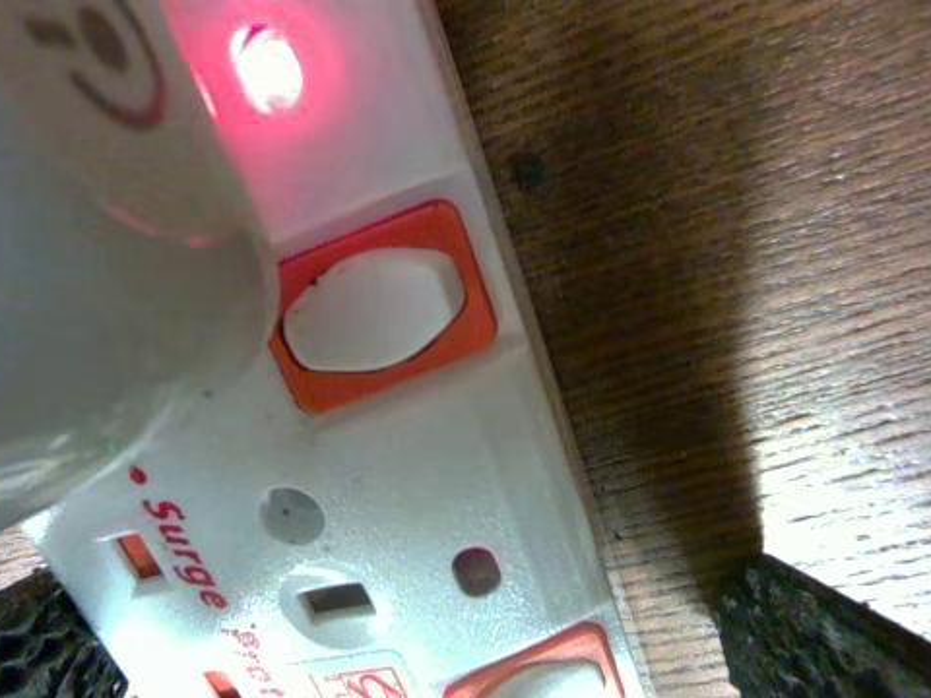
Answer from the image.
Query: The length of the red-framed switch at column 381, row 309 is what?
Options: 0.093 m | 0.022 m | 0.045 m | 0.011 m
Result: 0.022 m
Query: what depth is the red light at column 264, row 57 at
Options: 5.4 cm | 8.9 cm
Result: 5.4 cm
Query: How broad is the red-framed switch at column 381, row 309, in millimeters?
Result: 15 mm.
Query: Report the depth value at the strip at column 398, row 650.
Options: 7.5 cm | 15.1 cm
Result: 7.5 cm
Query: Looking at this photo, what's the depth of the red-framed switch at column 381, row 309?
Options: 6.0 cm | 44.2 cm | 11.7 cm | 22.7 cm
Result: 6.0 cm
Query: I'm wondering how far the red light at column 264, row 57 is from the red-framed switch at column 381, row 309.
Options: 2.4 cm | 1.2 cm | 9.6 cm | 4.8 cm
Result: 2.4 cm
